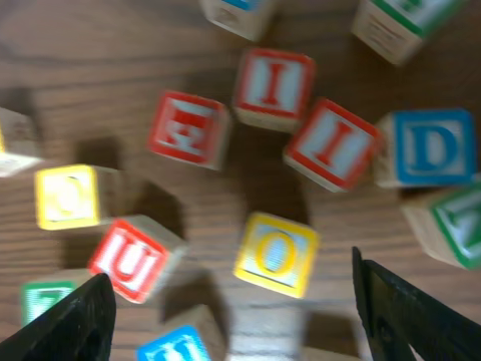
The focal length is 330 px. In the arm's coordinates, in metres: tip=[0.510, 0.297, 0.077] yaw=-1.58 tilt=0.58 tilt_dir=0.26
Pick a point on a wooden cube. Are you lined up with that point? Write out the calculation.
Wooden cube: at (277, 71)
Spot straight below the gripper: (245, 272)
Offset right in the picture: about 0.015 m
Offset up in the picture: about 0.089 m
Picture right, in the arm's axes = (cos(yaw), sin(yaw)) = (cos(-1.58), sin(-1.58)) = (-0.009, -1.000)
Picture up, in the arm's axes = (-sin(yaw), cos(yaw)) = (1.000, -0.009)
Move = offset right * picture right + offset up * picture up = 0.015 * (-0.009, -1.000) + 0.089 * (1.000, -0.009) = (0.089, -0.016) m
Target = tip + move = (0.510, 0.297) + (0.089, -0.016) = (0.599, 0.281) m
Length of the move = sqrt(0.089^2 + (-0.016)^2) = 0.090 m
Lined up (within 0.02 m)? 0.090 >= 0.02, so no
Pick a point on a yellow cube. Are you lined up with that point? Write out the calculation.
Yellow cube: at (277, 252)
Spot straight below the gripper: (245, 272)
Offset right in the picture: about 0.014 m
Offset up in the picture: about 0.009 m
Picture right, in the arm's axes = (cos(yaw), sin(yaw)) = (cos(-1.58), sin(-1.58)) = (-0.009, -1.000)
Picture up, in the arm's axes = (-sin(yaw), cos(yaw)) = (1.000, -0.009)
Move = offset right * picture right + offset up * picture up = 0.014 * (-0.009, -1.000) + 0.009 * (1.000, -0.009) = (0.009, -0.014) m
Target = tip + move = (0.510, 0.297) + (0.009, -0.014) = (0.519, 0.283) m
Length of the move = sqrt(0.009^2 + (-0.014)^2) = 0.017 m
Lined up (within 0.02 m)? 0.017 < 0.02, so yes
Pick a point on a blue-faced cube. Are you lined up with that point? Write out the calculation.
Blue-faced cube: at (426, 158)
Spot straight below the gripper: (245, 272)
Offset right in the picture: about 0.076 m
Offset up in the picture: about 0.048 m
Picture right, in the arm's axes = (cos(yaw), sin(yaw)) = (cos(-1.58), sin(-1.58)) = (-0.009, -1.000)
Picture up, in the arm's axes = (-sin(yaw), cos(yaw)) = (1.000, -0.009)
Move = offset right * picture right + offset up * picture up = 0.076 * (-0.009, -1.000) + 0.048 * (1.000, -0.009) = (0.047, -0.076) m
Target = tip + move = (0.510, 0.297) + (0.047, -0.076) = (0.557, 0.221) m
Length of the move = sqrt(0.047^2 + (-0.076)^2) = 0.089 m
Lined up (within 0.02 m)? 0.089 >= 0.02, so no
